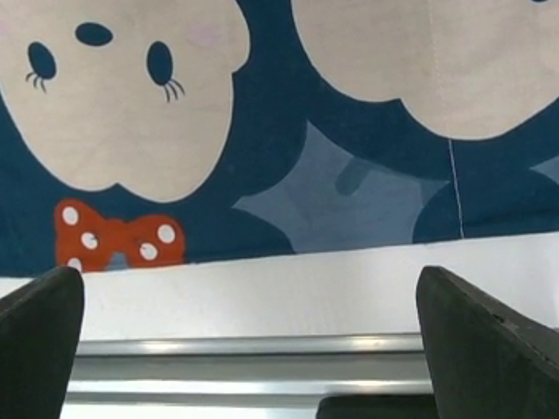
Q1. Compare pixel (x=138, y=416) with pixel (x=226, y=89): which one is closer to the camera?
A1. pixel (x=226, y=89)

Q2. Tell me if pixel (x=280, y=94) is farther away than pixel (x=154, y=373).
A2. no

Q3. the depth at pixel (x=343, y=273)? No need to be exact.
A3. approximately 30 cm

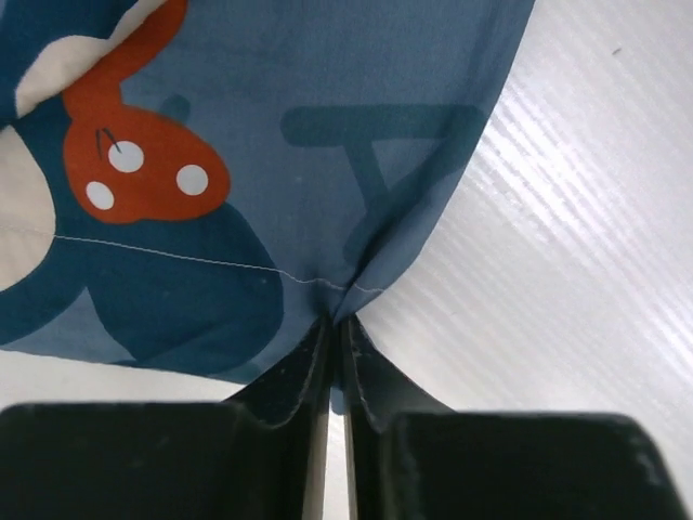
Q4. Compare pixel (x=513, y=183) with pixel (x=167, y=350): which one is closer to the camera?
A4. pixel (x=513, y=183)

Q5. Tell me if pixel (x=295, y=30) is farther away than pixel (x=591, y=307).
A5. no

Q6. the depth at pixel (x=95, y=345)? No need to be exact.
A6. approximately 16 cm

